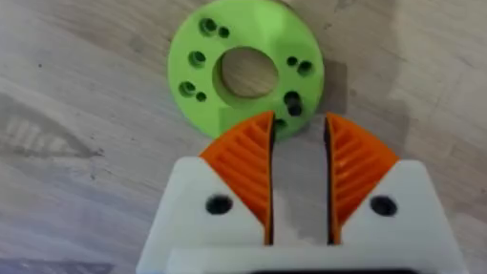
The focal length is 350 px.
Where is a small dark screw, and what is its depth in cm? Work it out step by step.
Location: (294, 101)
Edge pixels: (293, 92), (293, 115)
Size in pixels = 115 − 92 = 23 px
Actual size ≈ 1.4 cm
Distance from the camera = focal length × actual size ÷ size in pixels = 350 × 1.4 ÷ 23 = 21.3 cm
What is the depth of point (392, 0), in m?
0.198
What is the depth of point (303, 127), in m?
0.230
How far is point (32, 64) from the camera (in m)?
0.213
